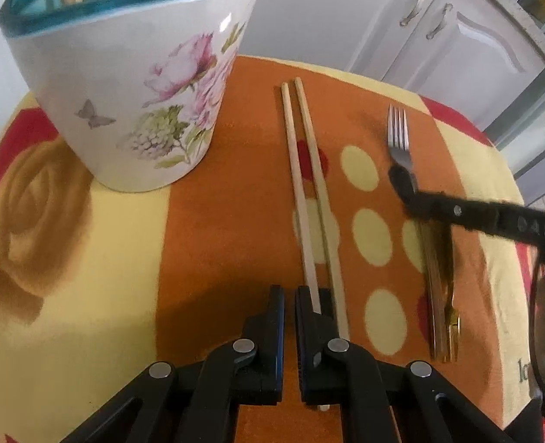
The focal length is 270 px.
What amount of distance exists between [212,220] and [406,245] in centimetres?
13.1

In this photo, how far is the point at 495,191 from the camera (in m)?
0.239

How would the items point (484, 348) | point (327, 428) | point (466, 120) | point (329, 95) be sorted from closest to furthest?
1. point (327, 428)
2. point (484, 348)
3. point (329, 95)
4. point (466, 120)

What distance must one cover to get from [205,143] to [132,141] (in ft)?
0.183

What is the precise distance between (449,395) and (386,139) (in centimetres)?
21.5

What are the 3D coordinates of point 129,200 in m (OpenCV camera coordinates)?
(-0.085, -0.013, 0.142)

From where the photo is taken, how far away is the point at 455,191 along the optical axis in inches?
8.40

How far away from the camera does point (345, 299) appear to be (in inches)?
5.69

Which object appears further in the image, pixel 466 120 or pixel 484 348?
pixel 466 120

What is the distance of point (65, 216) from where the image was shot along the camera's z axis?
128mm

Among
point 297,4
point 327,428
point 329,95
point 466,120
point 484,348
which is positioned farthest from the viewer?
point 297,4

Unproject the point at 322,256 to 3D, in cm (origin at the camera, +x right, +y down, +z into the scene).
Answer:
(2.9, 2.1, 15.4)

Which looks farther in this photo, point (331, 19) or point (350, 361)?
point (331, 19)

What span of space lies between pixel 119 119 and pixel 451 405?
0.143 meters

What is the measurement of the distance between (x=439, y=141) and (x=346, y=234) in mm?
186

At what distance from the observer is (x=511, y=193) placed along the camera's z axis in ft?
0.817

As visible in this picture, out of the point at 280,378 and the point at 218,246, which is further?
the point at 218,246

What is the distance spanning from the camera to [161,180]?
0.143 meters

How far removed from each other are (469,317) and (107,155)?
259 millimetres

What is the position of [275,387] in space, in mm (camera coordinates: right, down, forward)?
(0, 47, 66)

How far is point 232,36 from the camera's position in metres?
0.088

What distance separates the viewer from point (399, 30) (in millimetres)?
408

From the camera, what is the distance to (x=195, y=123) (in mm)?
119
